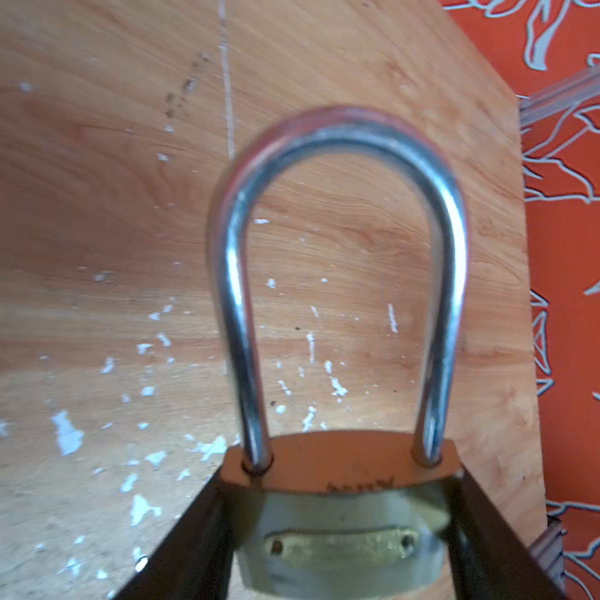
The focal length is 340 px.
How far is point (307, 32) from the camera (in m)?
0.295
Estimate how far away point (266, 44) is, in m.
0.265
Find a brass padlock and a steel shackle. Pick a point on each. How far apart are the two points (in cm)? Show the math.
Brass padlock: pixel (368, 534), depth ≈ 7.2 cm
Steel shackle: pixel (295, 130), depth ≈ 5.3 cm
Gap across the image ≈ 7.4 cm
Depth gap = 7.2 - 5.3 = 1.9 cm
Total distance = √(gap across the image² + depth gap²) = √(7.4² + 1.9²) = 7.6 cm
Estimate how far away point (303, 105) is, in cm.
28.4
